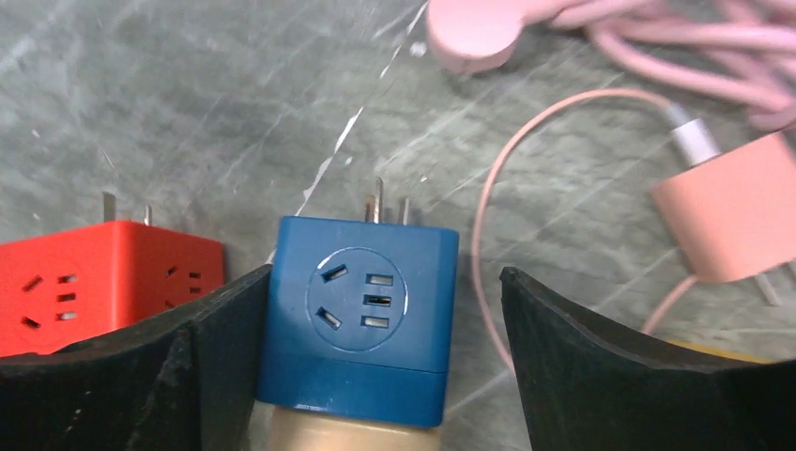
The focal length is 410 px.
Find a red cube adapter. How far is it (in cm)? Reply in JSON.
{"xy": [725, 202], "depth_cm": 14.2}
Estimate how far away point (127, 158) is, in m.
0.208
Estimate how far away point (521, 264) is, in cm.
17.8
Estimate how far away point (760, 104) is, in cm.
16.1
